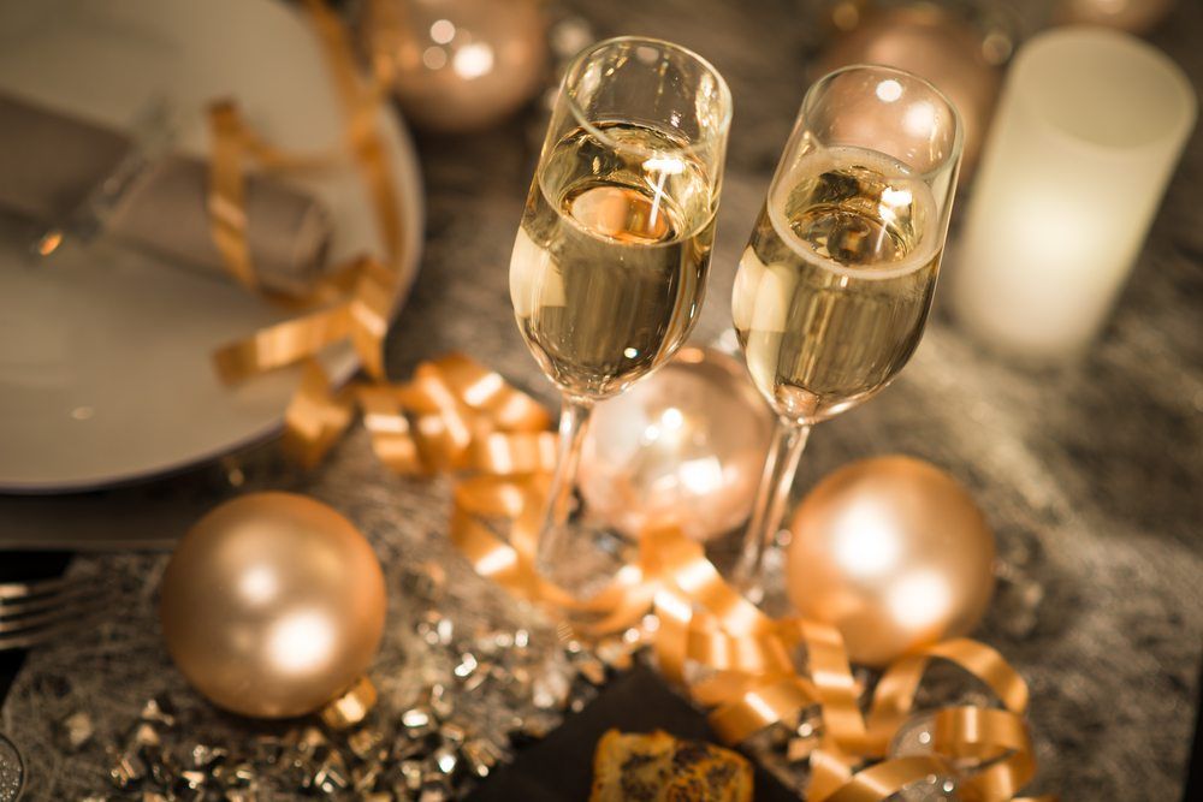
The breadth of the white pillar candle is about 0.068m.
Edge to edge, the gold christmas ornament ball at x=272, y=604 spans 0.070m.
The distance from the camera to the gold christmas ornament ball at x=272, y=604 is 0.614m.
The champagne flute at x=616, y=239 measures 0.054m across.
